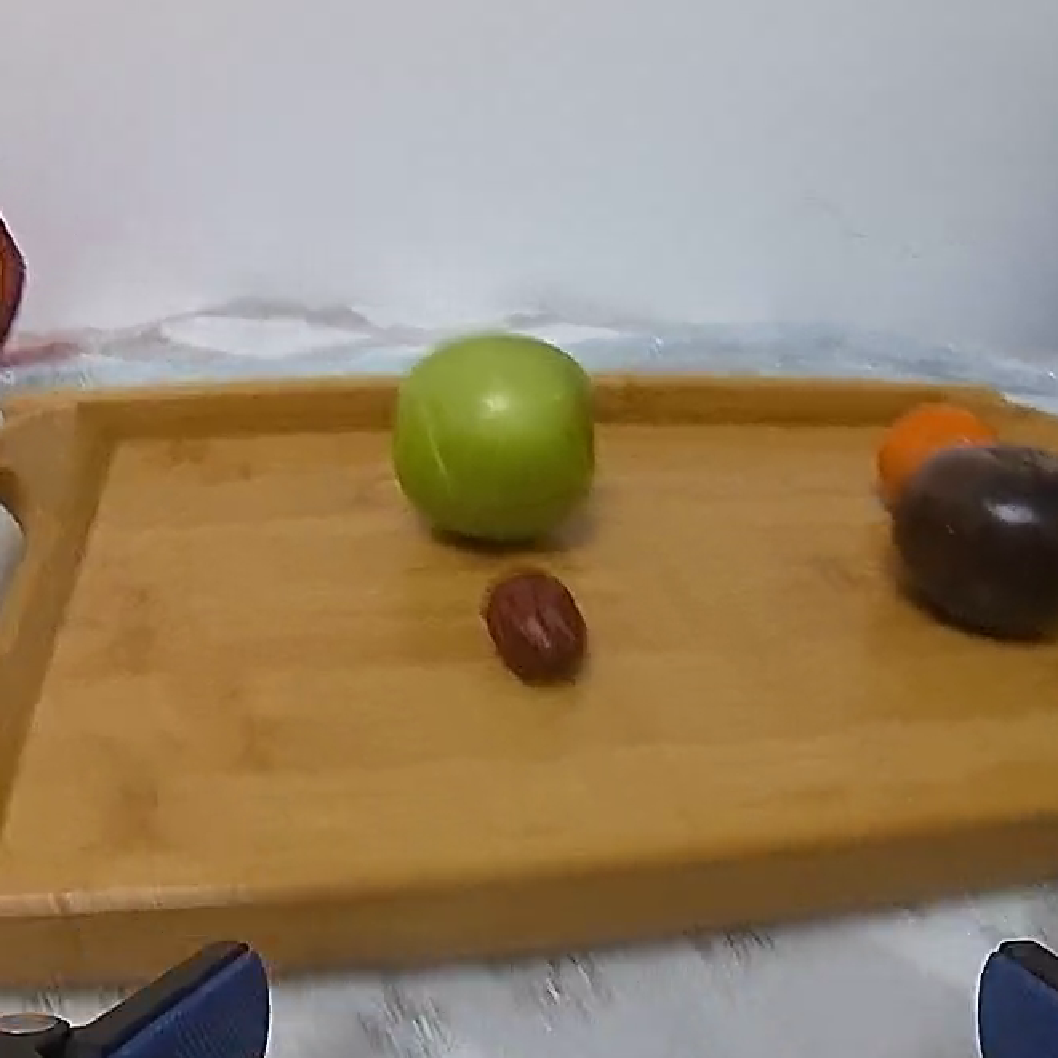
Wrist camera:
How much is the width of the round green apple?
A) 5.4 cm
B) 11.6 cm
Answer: A)
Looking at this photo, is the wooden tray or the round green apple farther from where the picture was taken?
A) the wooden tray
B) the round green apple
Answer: B)
